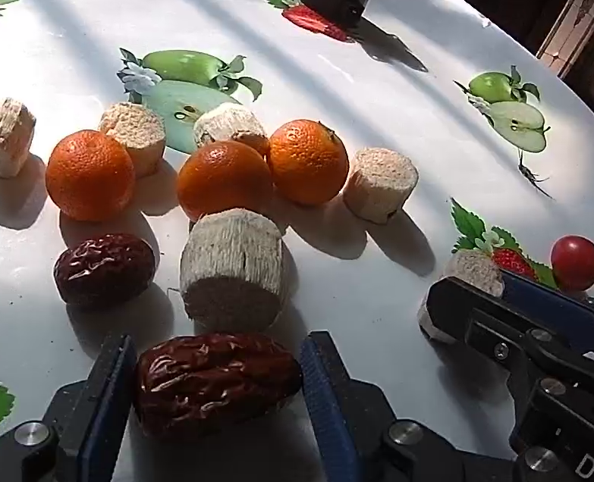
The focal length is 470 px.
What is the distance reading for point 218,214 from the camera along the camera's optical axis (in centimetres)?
14.1

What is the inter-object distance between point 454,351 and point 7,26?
0.916ft

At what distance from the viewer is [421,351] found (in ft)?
0.557

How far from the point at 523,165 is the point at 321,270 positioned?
210mm

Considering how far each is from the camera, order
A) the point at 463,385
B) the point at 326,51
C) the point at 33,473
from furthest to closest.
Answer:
the point at 326,51, the point at 463,385, the point at 33,473

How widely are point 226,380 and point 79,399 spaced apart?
34 mm

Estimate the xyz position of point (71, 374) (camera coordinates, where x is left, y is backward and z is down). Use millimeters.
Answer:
(63, -118, 39)

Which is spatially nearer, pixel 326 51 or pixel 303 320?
pixel 303 320

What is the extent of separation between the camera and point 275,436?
13.0 centimetres

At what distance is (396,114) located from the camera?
0.908 ft

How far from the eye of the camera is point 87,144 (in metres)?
0.138

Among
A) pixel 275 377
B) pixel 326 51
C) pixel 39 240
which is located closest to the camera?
pixel 275 377

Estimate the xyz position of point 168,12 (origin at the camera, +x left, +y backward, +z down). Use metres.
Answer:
(0.079, -0.268, -0.149)

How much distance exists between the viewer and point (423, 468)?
0.226 feet

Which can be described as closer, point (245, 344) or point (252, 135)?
point (245, 344)

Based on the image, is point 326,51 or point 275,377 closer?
point 275,377

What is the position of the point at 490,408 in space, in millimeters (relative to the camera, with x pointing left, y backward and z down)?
(-78, -165, 65)

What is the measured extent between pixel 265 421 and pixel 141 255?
62mm

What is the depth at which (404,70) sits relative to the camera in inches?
12.98

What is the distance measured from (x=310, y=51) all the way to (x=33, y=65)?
0.177 m

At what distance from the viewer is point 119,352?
9.7cm

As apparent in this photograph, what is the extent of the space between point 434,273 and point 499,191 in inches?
4.08

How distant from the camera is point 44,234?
0.141 meters
